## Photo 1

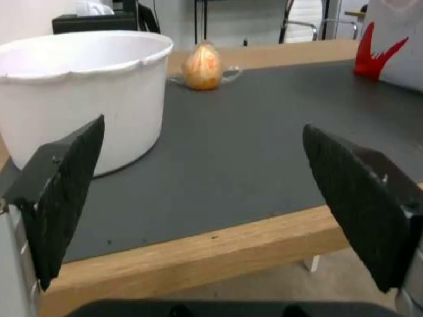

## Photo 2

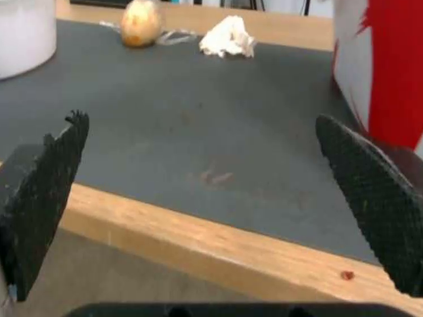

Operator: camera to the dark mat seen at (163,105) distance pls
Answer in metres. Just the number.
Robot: 0.364
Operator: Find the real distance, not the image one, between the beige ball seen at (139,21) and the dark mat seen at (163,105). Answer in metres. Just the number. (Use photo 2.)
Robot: 0.195
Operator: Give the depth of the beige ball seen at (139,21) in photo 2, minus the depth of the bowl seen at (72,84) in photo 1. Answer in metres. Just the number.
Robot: 0.284
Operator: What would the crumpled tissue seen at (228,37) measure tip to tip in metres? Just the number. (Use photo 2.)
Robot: 0.087
